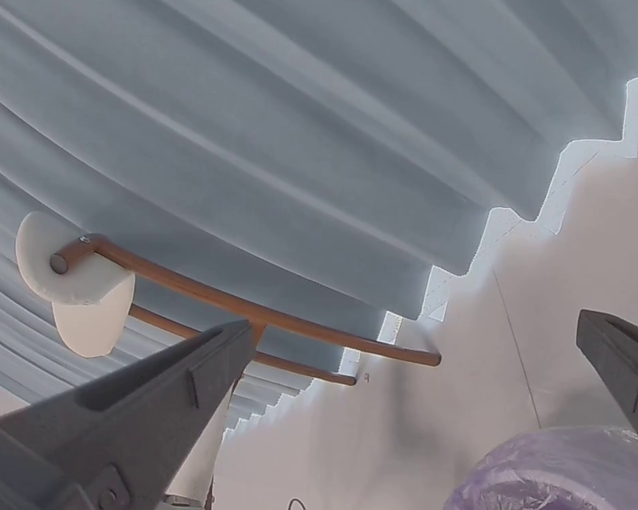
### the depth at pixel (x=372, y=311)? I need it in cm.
96.4 cm

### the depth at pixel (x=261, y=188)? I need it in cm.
66.1 cm

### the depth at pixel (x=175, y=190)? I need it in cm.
61.3 cm

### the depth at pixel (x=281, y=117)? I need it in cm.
52.8 cm

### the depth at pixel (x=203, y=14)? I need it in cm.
43.3 cm

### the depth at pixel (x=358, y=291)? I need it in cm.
74.0 cm

